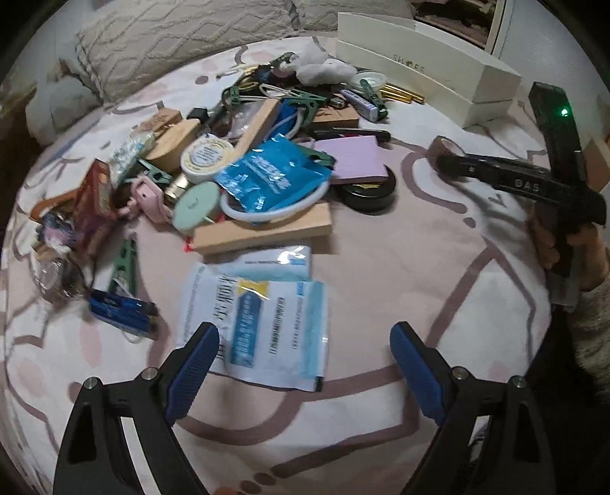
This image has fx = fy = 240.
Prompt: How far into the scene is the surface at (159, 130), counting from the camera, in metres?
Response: ~0.24 metres

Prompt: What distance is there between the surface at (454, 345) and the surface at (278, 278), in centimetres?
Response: ~13 centimetres

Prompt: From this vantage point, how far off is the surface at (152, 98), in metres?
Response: ~0.28 metres

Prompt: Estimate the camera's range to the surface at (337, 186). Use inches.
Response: ~7 inches

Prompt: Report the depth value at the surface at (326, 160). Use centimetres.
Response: ~16 centimetres

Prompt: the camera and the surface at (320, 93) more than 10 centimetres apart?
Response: Yep

